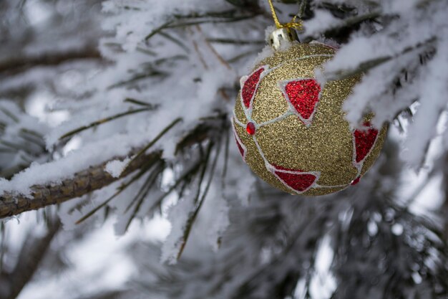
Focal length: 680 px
The overall length of the pine needle at pixel [103, 122] works out to 4.9 cm.
The overall length of the gold ornament cap works out to 1.4 cm.
The christmas ball ornament is approximately 7.0 cm in width.
